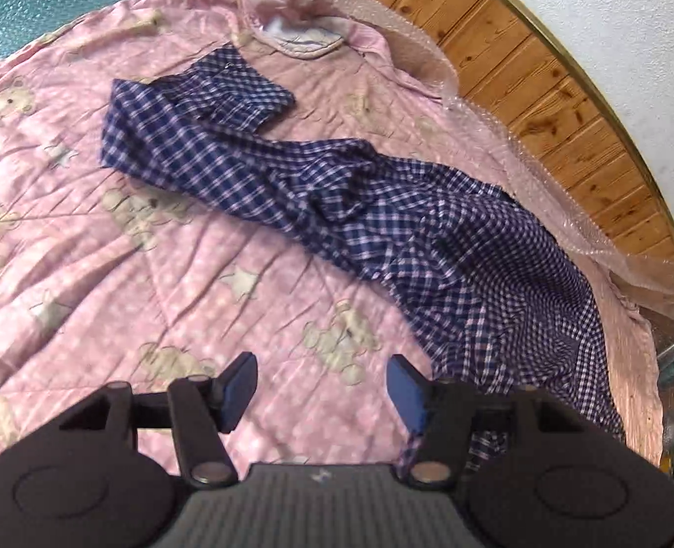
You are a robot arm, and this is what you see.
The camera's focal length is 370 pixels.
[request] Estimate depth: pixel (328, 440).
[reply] 8.8 inches
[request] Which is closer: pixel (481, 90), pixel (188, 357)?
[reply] Pixel (188, 357)
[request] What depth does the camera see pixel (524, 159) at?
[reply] 21.7 inches
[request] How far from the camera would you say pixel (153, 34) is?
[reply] 11.4 inches
